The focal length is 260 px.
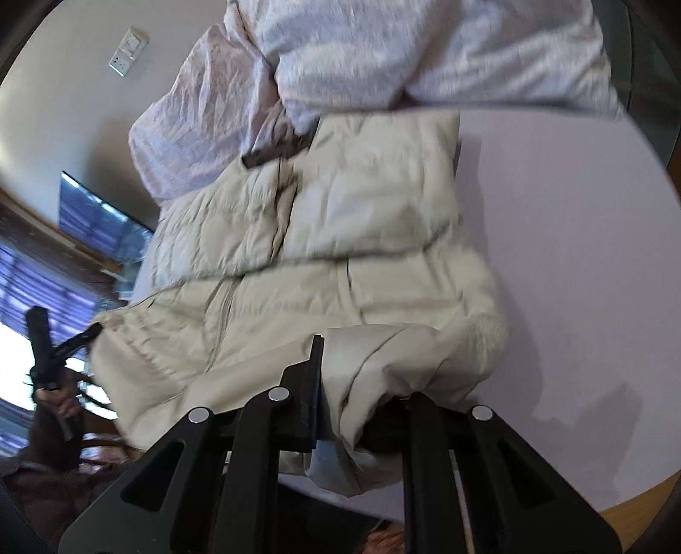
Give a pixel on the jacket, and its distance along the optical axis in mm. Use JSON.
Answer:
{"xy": [340, 221], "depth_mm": 232}

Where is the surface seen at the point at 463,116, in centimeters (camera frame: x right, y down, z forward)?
(16.8, -21.7, 28.0)

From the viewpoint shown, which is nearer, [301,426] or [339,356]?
[301,426]

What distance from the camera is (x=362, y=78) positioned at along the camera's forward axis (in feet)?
1.000

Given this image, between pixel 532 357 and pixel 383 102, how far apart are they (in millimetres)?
383

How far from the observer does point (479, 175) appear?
0.753 feet

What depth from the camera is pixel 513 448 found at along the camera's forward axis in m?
0.050

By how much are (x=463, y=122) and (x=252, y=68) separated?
14.98 inches

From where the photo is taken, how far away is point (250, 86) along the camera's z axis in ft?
1.239

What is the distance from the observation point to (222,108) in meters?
0.410

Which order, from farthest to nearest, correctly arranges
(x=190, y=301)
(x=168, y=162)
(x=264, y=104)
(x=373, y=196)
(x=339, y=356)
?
(x=168, y=162)
(x=264, y=104)
(x=190, y=301)
(x=373, y=196)
(x=339, y=356)

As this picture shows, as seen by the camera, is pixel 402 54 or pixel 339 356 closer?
pixel 339 356

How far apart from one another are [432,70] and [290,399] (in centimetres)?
39.7

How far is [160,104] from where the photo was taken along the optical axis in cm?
40.8

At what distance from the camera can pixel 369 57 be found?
0.273 meters

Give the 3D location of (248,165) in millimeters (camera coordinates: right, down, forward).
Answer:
(-174, -209, 450)

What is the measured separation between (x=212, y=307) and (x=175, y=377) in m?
0.105

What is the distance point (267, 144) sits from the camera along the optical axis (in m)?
0.444
